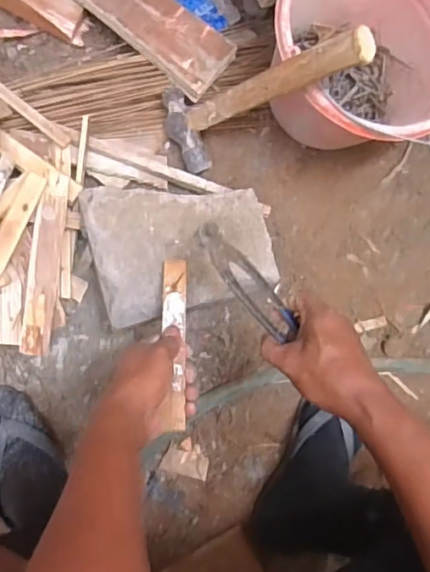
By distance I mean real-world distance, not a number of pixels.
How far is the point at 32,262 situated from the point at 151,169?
0.684 feet

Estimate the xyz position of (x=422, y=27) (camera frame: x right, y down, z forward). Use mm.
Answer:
(268, -337, 761)

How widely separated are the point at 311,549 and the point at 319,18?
2.378ft

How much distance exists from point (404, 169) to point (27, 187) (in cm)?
54.3

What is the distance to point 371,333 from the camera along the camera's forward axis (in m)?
0.827

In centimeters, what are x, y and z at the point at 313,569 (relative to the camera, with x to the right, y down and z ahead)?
(12.8, 37.6, 73.5)

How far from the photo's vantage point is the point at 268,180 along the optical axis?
2.638 ft

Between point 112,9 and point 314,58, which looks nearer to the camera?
point 314,58

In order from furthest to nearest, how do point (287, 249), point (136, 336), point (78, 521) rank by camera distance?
point (287, 249)
point (136, 336)
point (78, 521)

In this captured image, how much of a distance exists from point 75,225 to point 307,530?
50.3 centimetres

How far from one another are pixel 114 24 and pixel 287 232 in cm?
36.5

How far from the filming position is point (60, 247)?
0.658 meters

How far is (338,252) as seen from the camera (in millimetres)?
818

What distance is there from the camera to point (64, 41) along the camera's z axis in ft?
2.553

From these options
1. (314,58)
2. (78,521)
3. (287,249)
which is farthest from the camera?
(287,249)

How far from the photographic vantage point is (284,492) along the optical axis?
29.60 inches

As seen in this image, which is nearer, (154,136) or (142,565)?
(142,565)

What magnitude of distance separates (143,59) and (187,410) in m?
0.479

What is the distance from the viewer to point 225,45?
29.72 inches

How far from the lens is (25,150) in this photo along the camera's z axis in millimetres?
676

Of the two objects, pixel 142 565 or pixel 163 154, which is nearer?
pixel 142 565

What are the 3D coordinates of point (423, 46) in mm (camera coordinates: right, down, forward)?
(271, -315, 768)

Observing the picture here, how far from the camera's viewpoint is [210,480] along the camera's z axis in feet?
2.457
